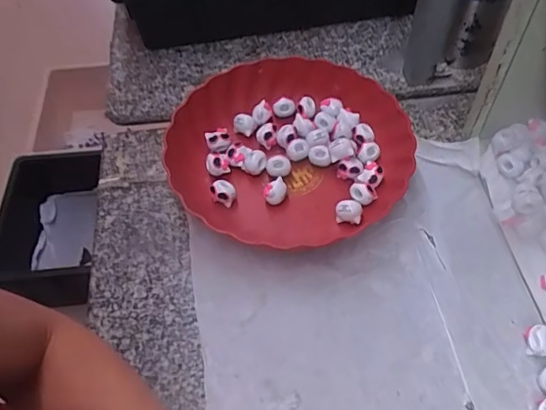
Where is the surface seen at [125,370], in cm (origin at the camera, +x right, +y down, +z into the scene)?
(-10.7, 12.1, 35.8)

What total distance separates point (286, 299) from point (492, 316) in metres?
0.185

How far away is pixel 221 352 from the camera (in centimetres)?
41.3

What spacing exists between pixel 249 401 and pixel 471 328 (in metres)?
0.201

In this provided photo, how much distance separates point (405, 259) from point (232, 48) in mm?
368

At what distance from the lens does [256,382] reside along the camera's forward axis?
397mm

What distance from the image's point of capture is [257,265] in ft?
1.487

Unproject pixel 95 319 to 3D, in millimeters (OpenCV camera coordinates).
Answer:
(-158, 103, 441)

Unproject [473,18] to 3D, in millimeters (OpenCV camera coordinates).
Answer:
(232, -216, 546)

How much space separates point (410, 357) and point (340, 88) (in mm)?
328

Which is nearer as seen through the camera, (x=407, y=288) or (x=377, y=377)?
(x=377, y=377)

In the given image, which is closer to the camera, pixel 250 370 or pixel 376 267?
pixel 250 370

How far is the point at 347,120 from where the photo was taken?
0.537 metres

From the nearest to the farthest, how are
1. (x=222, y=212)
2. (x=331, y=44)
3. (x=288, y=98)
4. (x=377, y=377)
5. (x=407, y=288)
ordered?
(x=377, y=377) → (x=407, y=288) → (x=222, y=212) → (x=288, y=98) → (x=331, y=44)

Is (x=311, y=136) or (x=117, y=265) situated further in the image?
(x=311, y=136)

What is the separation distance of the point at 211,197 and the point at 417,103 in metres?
0.277

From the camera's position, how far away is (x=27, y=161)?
144.3 cm

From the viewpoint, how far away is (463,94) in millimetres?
584

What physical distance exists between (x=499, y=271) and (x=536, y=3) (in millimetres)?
234

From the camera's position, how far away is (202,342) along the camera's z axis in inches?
16.51

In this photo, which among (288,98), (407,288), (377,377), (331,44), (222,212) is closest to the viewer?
(377,377)

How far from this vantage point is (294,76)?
21.97 inches

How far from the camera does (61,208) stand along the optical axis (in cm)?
149.4
